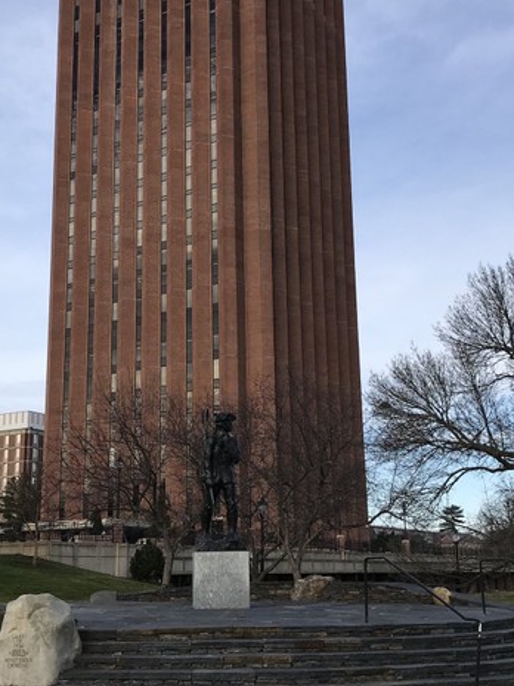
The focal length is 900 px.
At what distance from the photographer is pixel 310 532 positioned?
1475 inches

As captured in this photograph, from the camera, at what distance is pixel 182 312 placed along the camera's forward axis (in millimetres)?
79536

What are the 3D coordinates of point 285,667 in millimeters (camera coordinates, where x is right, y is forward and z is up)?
(365, 11633, -4168)

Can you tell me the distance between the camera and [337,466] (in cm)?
3538

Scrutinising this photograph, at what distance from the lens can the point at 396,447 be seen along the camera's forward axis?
31.0 metres

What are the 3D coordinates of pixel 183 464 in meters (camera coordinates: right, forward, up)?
(-3.62, 44.28, -6.02)

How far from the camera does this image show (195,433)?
133ft

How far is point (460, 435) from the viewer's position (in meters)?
31.1

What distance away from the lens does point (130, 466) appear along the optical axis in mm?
37328

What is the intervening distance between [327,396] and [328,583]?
77.2 ft

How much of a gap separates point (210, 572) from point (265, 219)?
63.1 meters

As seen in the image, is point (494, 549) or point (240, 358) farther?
point (240, 358)

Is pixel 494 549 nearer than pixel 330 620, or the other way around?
pixel 330 620

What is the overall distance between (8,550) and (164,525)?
22771mm

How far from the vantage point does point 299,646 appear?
12.1m

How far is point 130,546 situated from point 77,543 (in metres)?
3.86

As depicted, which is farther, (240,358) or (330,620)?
(240,358)

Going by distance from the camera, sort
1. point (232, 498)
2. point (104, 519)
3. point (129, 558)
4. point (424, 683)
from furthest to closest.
point (104, 519) → point (129, 558) → point (232, 498) → point (424, 683)

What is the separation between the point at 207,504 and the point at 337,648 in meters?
8.12

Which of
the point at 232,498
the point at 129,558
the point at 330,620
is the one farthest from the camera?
the point at 129,558

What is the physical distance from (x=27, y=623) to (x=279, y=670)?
3.37 metres

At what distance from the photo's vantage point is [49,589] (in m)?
29.8

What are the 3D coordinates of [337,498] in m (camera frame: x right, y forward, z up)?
(3.15, 35.50, -6.13)
